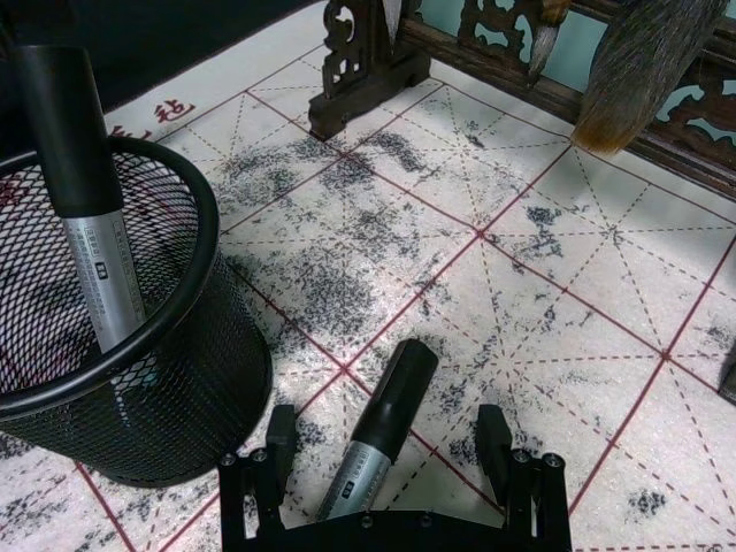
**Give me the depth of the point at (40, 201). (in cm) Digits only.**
15.1

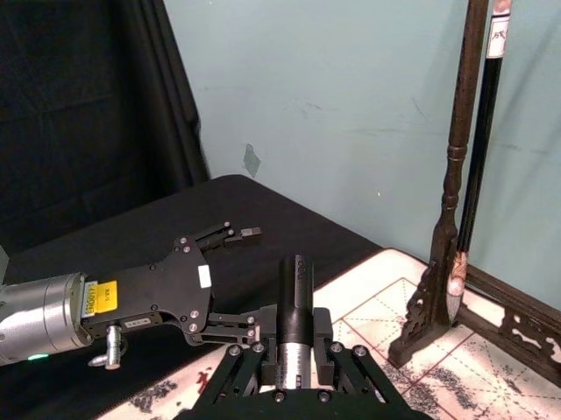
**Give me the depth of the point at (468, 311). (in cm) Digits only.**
30.0

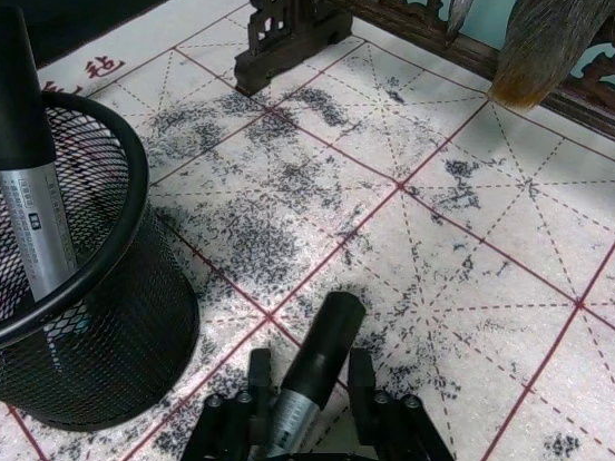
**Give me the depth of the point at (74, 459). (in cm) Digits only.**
16.5

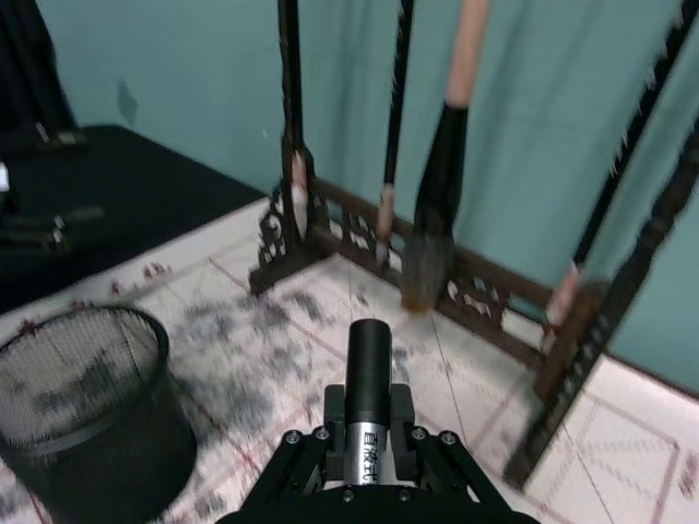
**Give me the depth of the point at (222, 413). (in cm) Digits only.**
29.6

